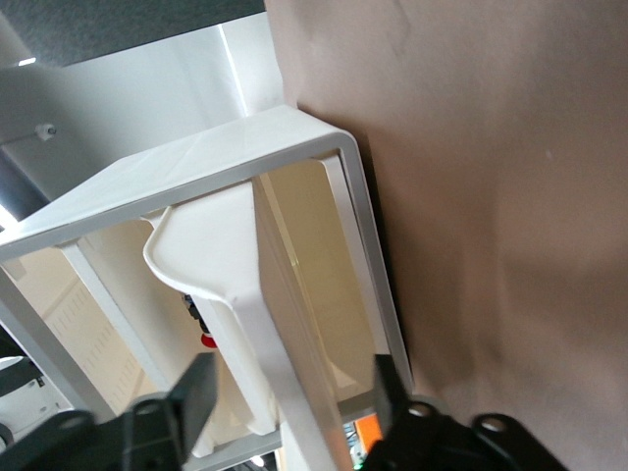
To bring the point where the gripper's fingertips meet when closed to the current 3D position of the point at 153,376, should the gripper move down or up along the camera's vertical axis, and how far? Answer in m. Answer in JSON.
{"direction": "down", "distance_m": 0.054}

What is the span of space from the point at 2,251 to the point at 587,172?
12.96 inches

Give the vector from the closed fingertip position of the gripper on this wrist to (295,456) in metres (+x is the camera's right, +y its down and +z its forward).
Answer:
(-0.001, 0.058, 0.046)

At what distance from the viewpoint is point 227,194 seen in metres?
0.261

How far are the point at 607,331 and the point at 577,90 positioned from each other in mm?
64

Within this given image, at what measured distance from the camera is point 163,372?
0.322 m

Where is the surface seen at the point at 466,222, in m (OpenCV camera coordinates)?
(0.064, -0.008, 0.163)

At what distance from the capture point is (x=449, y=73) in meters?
0.140

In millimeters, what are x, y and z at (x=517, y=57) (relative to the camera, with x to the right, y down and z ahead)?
(55, -50, 104)

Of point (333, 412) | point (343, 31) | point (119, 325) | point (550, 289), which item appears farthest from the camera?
point (119, 325)

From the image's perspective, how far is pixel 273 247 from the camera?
0.234 m

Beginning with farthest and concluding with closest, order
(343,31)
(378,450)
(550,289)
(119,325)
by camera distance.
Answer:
(119,325) → (343,31) → (550,289) → (378,450)

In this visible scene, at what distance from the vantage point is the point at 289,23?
427 mm

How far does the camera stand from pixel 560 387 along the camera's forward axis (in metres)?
0.131

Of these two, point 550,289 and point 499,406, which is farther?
point 499,406

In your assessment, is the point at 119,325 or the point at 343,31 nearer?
the point at 343,31

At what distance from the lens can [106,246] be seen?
1.007ft

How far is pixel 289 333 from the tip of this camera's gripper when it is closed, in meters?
0.021

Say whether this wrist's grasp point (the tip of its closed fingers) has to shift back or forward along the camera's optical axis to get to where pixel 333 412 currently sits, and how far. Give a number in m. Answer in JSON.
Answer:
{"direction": "forward", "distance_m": 0.061}

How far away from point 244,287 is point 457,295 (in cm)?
11.5

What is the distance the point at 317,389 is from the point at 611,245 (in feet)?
0.465

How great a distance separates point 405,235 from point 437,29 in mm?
138

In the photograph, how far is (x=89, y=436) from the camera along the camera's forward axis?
103 mm

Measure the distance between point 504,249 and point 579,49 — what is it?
0.073m

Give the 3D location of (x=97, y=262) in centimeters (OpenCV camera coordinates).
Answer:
(-16.7, 1.7, 28.7)

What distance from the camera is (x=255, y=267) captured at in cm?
15.5
